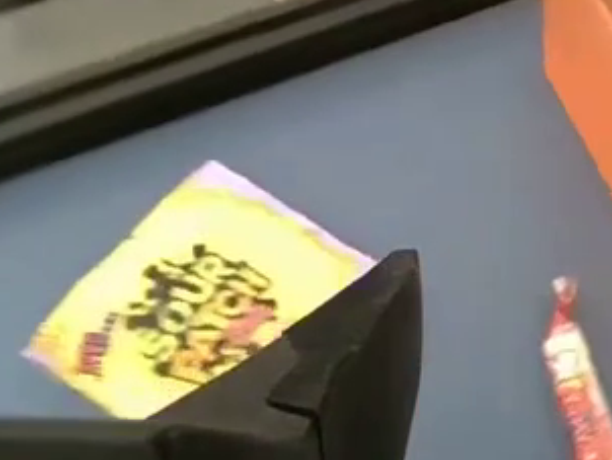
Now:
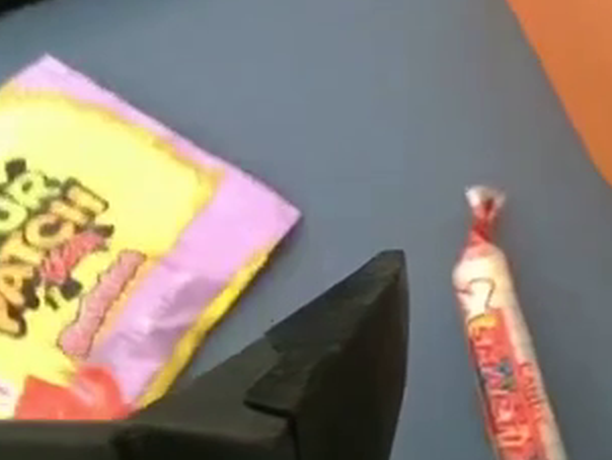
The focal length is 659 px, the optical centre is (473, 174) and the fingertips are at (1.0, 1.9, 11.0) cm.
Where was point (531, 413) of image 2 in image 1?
[610, 455]
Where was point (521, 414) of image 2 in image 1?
[602, 456]
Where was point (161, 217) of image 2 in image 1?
[312, 293]
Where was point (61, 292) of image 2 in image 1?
[244, 352]
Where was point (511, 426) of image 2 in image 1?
out of view
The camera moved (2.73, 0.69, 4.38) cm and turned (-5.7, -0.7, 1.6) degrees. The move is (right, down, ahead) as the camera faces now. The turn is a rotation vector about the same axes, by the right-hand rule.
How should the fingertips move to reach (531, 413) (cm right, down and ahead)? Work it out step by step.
Match in image 1: (610, 455)
Lens distortion: small
With the camera's turn undone = (610, 455) rotated by (5.7, 0.7, -1.6) degrees = (620, 377)
Parallax in x = 620 - 531 = 89 px
Pixels from centre = 620 - 473 = 147 px
Depth = (focal length * move right - pixels from centre * move ahead) / parallax = (659 * 2.73 - 147 * 4.38) / 89 = (1799.07 - 643.86) / 89 = 1155.21 / 89 = 13.0 cm
Right of the camera = (x - centre x) * depth / focal length = (531 - 473) * 13.0 / 659 = 1.1 cm
Down from the camera = (y - centre y) * depth / focal length = (413 - 174) * 13.0 / 659 = 4.7 cm
From the fingertips = (right, down, depth) - fingertips = (1.1, 4.7, 13.0) - (1.0, 1.9, 11.0) = (0.1, 2.8, 2.0) cm
Would closing now pinch that exact spot? no
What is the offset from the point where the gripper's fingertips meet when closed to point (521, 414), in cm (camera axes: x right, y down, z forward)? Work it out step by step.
Match in image 1: (602, 456)
Lens distortion: small
With the camera's turn undone = (602, 456) rotated by (5.7, 0.7, -1.6) degrees = (612, 378)
Parallax in x = 612 - 521 = 91 px
Pixels from centre = 612 - 473 = 139 px
Depth = (focal length * move right - pixels from centre * move ahead) / parallax = (659 * 2.73 - 139 * 4.38) / 91 = (1799.07 - 608.82) / 91 = 1190.25 / 91 = 13.1 cm
Right of the camera = (x - centre x) * depth / focal length = (521 - 473) * 13.1 / 659 = 1.0 cm
Down from the camera = (y - centre y) * depth / focal length = (414 - 174) * 13.1 / 659 = 4.8 cm
From the fingertips = (right, down, depth) - fingertips = (1.0, 4.8, 13.1) - (1.0, 1.9, 11.0) = (0.0, 2.9, 2.1) cm
Would closing now pinch that exact spot? no
